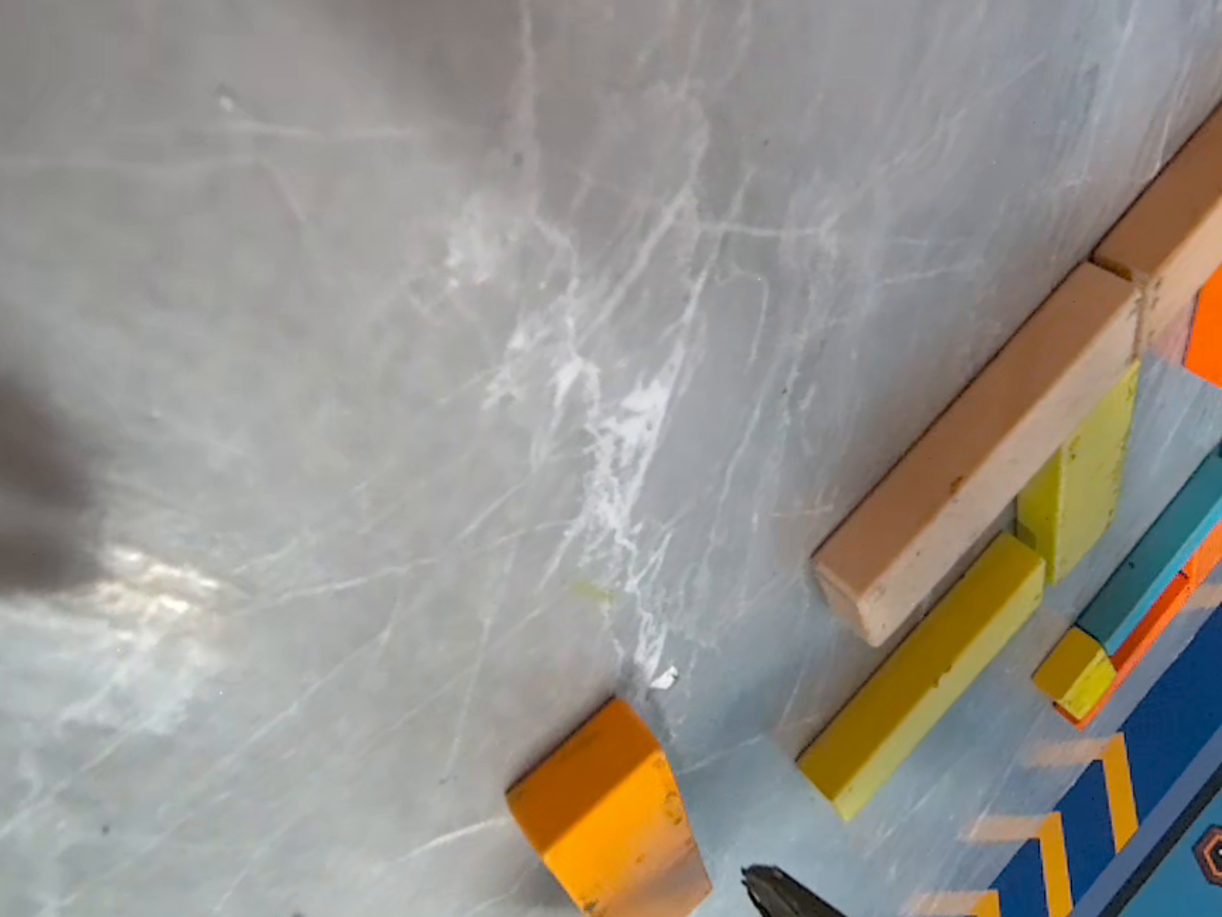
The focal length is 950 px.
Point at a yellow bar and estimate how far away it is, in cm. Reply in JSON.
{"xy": [892, 712], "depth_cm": 26.5}
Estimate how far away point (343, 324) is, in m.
0.098
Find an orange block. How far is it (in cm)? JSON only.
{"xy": [601, 813], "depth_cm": 17.2}
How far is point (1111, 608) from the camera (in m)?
0.411
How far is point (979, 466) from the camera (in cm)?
19.8
